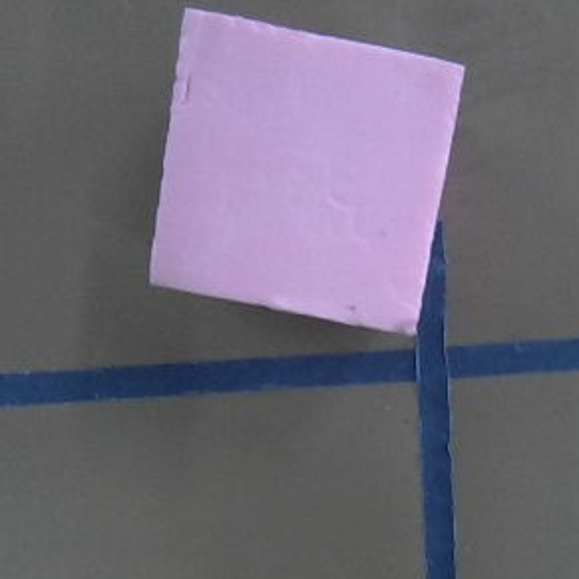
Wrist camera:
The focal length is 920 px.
Q: Is the breadth of the pink block at (307, 146) smaller than 0.028 m?
A) No
B) Yes
A: A
